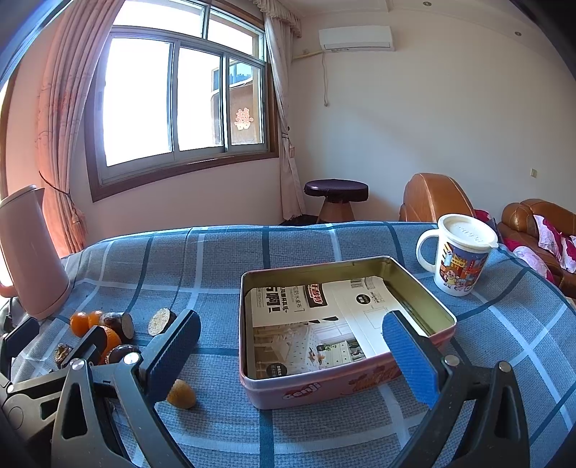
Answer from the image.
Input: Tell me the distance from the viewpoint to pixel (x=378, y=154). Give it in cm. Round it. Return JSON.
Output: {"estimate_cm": 207}
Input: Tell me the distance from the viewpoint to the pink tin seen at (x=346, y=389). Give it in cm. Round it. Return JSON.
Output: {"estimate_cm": 15}
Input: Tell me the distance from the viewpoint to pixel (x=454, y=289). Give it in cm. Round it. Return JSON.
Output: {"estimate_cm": 26}
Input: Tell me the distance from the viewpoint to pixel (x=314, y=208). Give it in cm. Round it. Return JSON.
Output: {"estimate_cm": 255}
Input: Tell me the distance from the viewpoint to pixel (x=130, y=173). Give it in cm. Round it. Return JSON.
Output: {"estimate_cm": 97}
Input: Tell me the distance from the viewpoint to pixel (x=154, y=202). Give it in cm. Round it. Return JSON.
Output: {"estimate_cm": 112}
